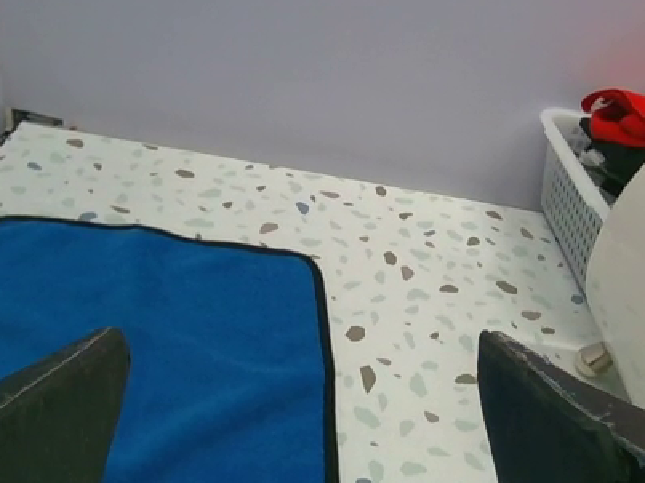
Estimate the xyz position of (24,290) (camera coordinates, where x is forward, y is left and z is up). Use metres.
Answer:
(0.451, 0.214, -0.035)

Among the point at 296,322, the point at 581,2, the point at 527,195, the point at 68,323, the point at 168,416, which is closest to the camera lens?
the point at 168,416

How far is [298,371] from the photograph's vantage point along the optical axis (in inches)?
17.35

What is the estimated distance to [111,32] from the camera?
0.630m

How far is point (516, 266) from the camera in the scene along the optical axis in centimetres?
61.2

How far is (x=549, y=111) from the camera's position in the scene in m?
0.672

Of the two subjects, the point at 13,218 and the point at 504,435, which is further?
the point at 13,218

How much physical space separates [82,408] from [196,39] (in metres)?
0.569

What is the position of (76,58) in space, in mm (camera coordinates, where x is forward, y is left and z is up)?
(644, 254, 189)

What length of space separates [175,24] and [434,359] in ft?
1.352

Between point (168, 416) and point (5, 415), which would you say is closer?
point (5, 415)

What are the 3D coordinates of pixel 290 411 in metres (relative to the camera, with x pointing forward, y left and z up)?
(0.411, 0.021, -0.112)

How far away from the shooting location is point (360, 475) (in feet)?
1.274

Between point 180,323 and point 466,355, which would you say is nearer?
point 180,323

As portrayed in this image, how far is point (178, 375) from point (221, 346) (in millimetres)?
40

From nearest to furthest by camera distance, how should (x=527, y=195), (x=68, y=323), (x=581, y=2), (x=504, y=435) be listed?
(x=504, y=435) < (x=68, y=323) < (x=581, y=2) < (x=527, y=195)

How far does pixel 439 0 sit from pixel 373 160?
183 mm

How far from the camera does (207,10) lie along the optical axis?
616 mm

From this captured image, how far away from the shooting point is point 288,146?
2.281 ft

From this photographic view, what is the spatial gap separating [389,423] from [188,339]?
15.3cm

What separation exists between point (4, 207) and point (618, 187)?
0.543 metres

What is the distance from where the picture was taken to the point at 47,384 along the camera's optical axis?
0.107 metres

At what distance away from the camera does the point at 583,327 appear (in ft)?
1.818
